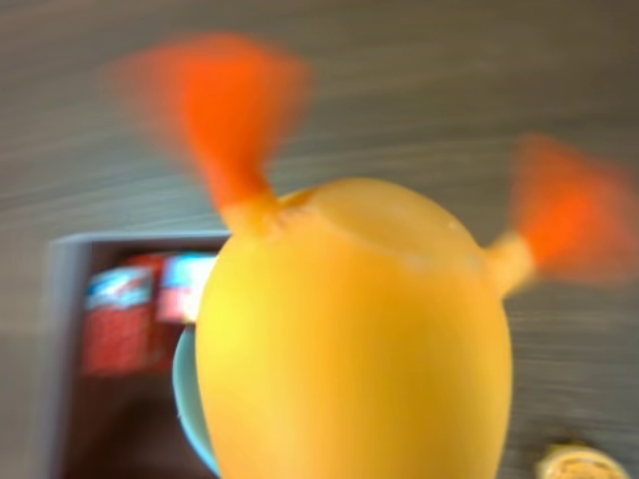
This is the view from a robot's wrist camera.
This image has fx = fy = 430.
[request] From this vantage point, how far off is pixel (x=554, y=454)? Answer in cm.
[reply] 28.3
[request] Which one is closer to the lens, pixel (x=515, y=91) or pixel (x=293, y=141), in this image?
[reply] pixel (x=515, y=91)
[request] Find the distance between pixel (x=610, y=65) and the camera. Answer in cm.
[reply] 31.7
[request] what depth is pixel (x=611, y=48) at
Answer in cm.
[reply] 31.9
